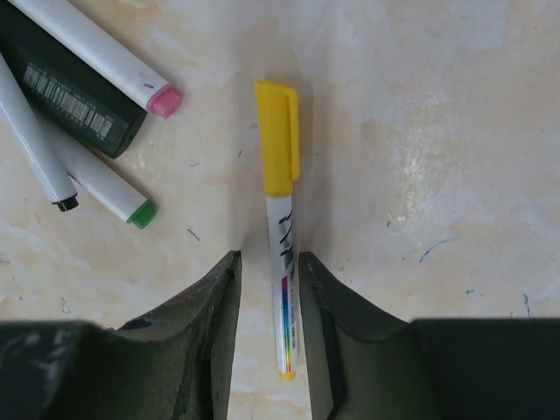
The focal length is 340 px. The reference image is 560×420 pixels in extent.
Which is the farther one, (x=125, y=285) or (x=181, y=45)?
(x=125, y=285)

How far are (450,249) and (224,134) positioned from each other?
0.103 metres

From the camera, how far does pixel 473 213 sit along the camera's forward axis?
13.4cm

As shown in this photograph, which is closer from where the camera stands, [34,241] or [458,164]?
[458,164]

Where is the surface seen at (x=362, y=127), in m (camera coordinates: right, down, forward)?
(0.030, -0.031, 0.126)

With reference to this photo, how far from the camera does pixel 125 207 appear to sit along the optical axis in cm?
13.8

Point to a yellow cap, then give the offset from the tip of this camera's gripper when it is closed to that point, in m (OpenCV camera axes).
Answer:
(278, 135), offset (0.003, -0.047, -0.029)

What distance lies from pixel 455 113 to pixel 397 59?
0.028 metres

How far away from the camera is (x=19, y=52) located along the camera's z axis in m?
0.115

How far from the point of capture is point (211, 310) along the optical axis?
0.286 feet

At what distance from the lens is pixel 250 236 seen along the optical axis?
15.0 centimetres

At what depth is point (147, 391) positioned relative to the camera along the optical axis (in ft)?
0.153

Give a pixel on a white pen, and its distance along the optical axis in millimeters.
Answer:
(282, 263), 145 millimeters

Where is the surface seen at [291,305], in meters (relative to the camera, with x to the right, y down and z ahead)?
(0.005, 0.042, 0.156)

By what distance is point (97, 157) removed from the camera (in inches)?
5.61

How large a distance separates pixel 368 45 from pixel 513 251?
0.330 feet

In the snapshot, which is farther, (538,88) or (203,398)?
(538,88)

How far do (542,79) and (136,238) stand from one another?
170 millimetres

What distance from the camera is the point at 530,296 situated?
146 mm
